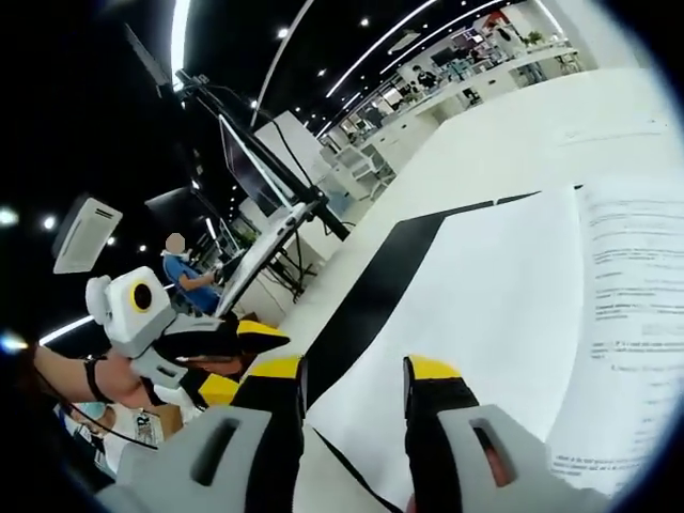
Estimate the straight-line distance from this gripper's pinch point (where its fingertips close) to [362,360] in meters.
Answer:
0.09

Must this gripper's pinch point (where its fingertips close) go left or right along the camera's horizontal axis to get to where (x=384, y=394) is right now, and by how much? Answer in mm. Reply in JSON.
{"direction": "right", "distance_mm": 23}

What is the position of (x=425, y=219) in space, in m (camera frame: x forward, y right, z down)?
(0.325, 0.114, -0.063)

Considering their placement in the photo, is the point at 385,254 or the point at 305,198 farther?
the point at 305,198

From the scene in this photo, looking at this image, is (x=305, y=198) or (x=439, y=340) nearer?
(x=439, y=340)

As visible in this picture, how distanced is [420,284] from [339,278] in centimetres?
18.6

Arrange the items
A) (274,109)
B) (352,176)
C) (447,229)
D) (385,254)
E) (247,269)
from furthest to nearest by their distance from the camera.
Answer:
(274,109) → (352,176) → (247,269) → (385,254) → (447,229)

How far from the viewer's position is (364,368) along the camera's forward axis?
0.20 meters

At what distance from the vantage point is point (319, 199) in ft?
1.78

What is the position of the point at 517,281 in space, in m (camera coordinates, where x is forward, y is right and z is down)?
(0.141, 0.131, 0.016)

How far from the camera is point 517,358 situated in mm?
103

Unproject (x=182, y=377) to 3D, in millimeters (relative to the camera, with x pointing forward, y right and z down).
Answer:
(117, -126, 87)

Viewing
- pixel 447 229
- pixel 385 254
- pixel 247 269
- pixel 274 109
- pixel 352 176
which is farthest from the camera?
pixel 274 109

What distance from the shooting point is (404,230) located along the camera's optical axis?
1.150ft

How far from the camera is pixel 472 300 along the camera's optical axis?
16.6 cm

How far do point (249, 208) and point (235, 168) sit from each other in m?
5.03

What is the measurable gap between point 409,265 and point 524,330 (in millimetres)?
172

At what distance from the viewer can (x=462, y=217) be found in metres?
0.26

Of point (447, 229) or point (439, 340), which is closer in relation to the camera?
point (439, 340)

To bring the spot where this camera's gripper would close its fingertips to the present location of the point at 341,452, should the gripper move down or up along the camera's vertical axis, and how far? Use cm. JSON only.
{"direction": "down", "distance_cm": 9.8}

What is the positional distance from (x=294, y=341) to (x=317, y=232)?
1.61 metres

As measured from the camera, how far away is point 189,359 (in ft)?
0.57

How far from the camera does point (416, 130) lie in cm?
204.8

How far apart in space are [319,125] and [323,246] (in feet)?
13.44

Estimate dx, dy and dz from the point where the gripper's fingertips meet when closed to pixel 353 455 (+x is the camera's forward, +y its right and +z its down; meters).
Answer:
(0.003, -0.002, 0.091)

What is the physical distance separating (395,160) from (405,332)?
2.70m

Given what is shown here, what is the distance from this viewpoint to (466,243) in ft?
0.73
